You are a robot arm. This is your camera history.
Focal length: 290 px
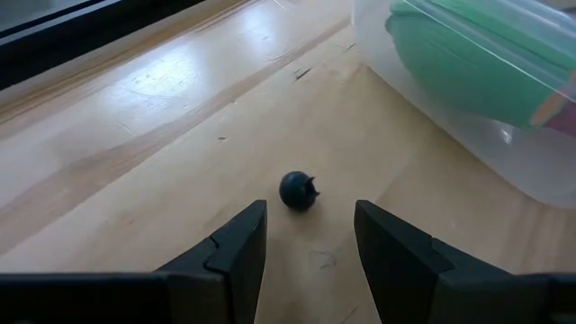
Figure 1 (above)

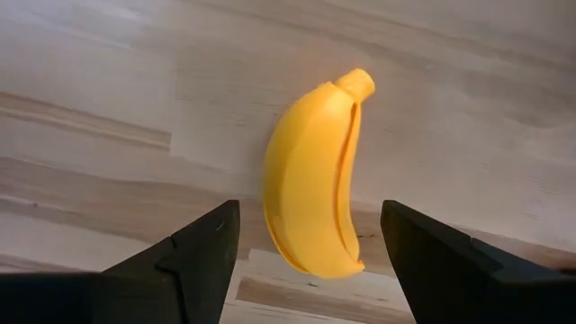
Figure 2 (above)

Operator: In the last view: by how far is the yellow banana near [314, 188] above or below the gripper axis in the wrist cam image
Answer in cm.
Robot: 1.2 cm up
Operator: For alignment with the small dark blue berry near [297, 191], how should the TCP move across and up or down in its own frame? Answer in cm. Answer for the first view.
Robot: 0.7 cm left, then 0.4 cm up
